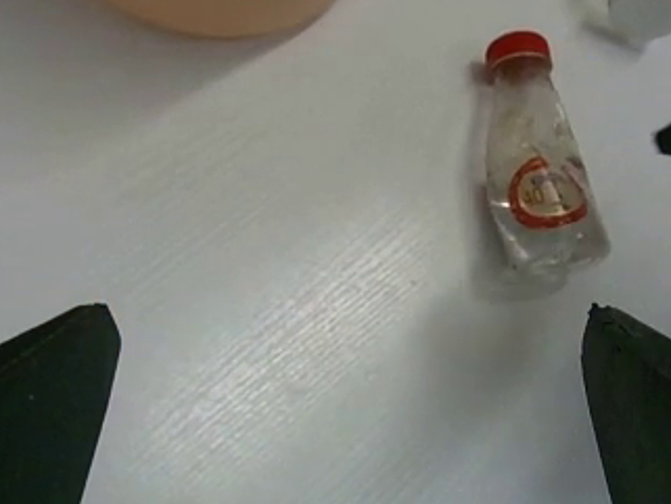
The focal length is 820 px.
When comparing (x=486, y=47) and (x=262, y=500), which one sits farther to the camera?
(x=486, y=47)

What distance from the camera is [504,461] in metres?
0.441

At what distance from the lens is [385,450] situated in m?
0.423

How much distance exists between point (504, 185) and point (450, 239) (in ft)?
0.145

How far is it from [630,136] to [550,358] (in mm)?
173

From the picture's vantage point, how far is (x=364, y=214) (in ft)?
1.513

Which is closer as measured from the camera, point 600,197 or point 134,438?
point 134,438

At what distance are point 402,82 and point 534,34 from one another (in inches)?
3.39

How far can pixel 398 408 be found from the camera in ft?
1.417

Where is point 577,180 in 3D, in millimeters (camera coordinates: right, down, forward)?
(138, -41, 459)

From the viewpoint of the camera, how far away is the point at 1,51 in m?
0.427

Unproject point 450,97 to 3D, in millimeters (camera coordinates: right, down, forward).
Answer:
(72, -96, 505)

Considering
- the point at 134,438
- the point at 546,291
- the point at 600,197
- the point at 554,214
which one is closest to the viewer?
the point at 134,438

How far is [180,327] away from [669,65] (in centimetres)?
39.5

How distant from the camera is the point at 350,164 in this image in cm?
46.8

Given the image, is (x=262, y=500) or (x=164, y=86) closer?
(x=262, y=500)

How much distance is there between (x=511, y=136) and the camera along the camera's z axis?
0.471 metres

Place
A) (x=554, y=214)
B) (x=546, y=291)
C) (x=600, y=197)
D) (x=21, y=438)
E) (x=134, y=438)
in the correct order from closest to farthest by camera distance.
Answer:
(x=21, y=438) → (x=134, y=438) → (x=554, y=214) → (x=546, y=291) → (x=600, y=197)

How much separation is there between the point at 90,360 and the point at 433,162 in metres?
0.364

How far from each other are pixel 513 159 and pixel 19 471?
38.9 cm

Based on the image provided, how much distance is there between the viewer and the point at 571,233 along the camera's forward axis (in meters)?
0.445

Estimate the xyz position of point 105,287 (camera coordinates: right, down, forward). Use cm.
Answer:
(-11.2, 1.7, 40.7)

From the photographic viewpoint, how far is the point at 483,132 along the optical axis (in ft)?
1.653
